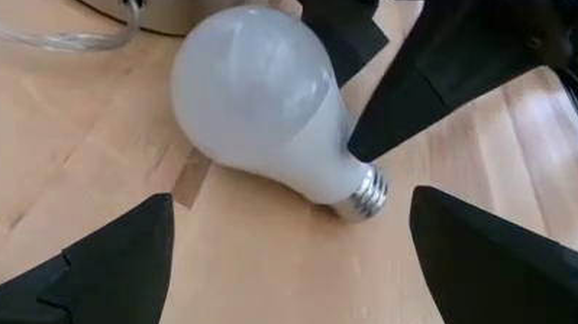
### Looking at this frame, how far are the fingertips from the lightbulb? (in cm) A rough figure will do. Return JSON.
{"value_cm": 5}

